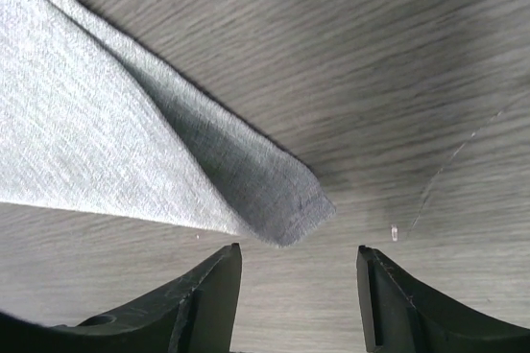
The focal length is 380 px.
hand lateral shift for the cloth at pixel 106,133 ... Left 9.7 cm.
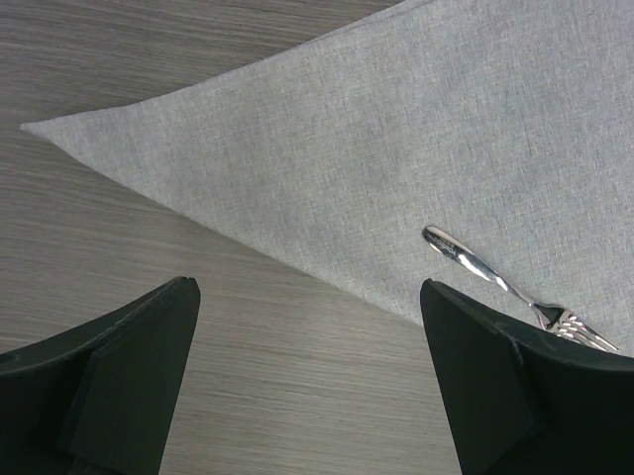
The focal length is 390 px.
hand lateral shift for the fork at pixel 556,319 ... Right 18.3 cm.
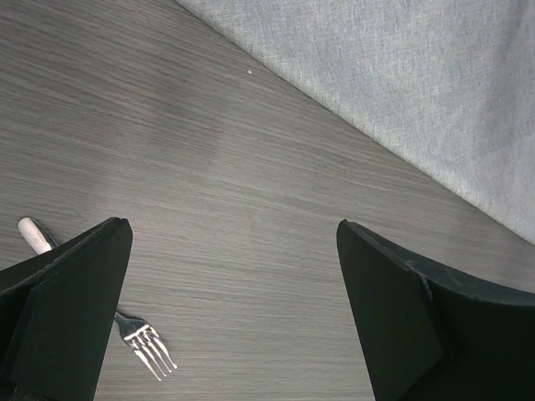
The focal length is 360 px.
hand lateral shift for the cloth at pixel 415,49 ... Right 15.5 cm.
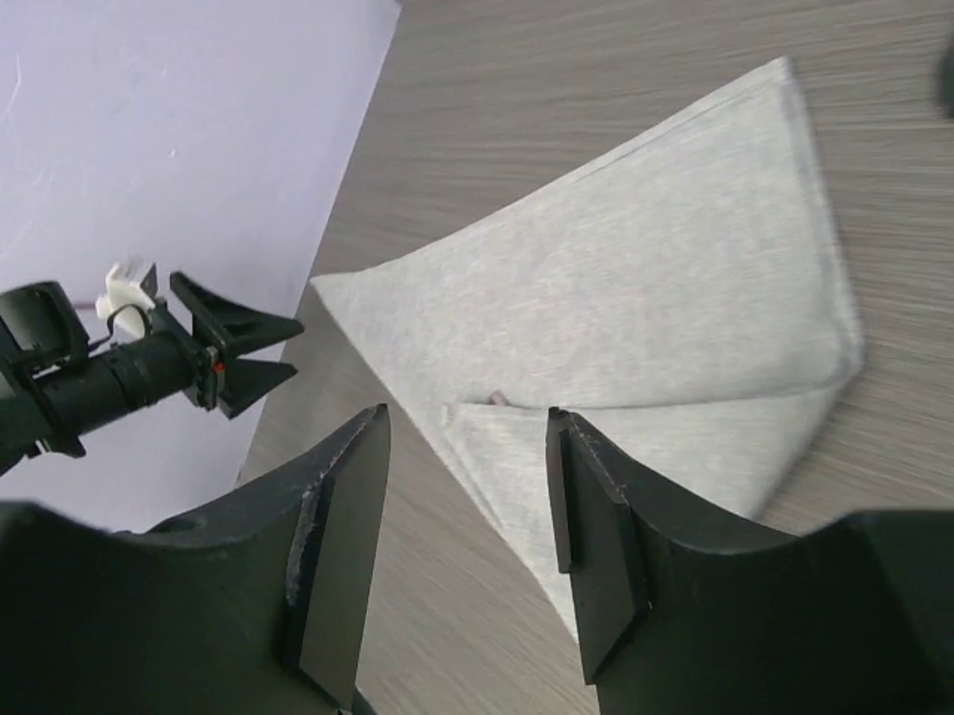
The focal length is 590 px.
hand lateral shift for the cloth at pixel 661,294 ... Right 11.7 cm.
